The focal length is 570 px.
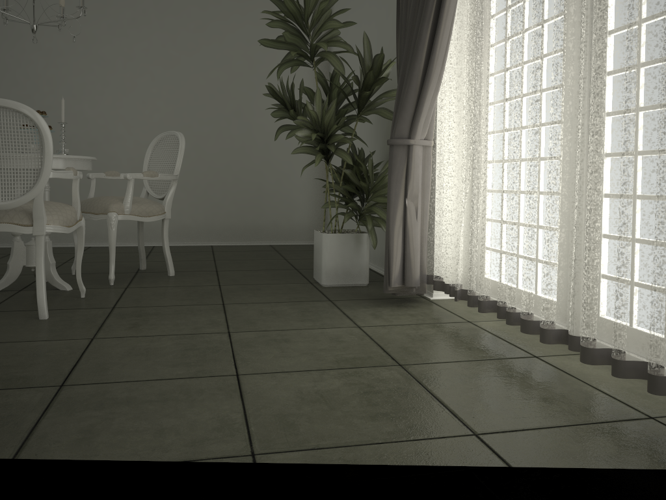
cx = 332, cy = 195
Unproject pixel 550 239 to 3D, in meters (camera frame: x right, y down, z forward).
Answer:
(0.82, 0.17, 2.16)

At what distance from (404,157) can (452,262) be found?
2.11 ft

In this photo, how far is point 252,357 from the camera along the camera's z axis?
89.5 inches

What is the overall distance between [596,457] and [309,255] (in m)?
4.02

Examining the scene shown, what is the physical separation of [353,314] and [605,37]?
5.89 feet

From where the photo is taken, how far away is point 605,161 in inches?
74.7

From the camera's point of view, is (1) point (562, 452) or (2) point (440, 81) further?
(2) point (440, 81)

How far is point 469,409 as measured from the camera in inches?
70.0

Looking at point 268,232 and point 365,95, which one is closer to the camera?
point 365,95

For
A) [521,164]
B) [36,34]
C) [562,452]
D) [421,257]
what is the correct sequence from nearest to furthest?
[562,452] → [521,164] → [421,257] → [36,34]

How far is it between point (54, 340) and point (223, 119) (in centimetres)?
391

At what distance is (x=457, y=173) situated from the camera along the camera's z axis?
3027 mm

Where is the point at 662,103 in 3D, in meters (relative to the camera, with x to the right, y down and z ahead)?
(0.94, -0.26, 1.64)

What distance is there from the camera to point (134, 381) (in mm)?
1977

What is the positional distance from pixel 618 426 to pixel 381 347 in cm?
98

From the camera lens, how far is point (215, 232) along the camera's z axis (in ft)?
20.1

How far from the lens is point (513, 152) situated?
2.43 m

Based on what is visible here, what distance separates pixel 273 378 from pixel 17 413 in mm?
796

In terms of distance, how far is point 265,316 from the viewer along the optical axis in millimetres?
2963

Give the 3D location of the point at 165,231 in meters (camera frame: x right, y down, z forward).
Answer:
(-1.20, 0.26, 4.12)

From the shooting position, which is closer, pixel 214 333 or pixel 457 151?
pixel 214 333

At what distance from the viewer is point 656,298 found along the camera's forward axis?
1656mm

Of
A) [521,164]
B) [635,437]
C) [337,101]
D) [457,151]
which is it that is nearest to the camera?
[635,437]
